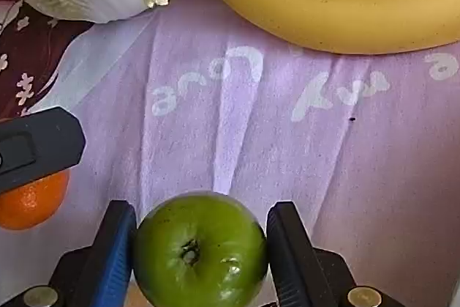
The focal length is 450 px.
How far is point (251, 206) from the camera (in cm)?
18.1
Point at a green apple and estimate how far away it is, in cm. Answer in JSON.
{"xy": [202, 261], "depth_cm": 10.3}
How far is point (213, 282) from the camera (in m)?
0.101
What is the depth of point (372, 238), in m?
0.159
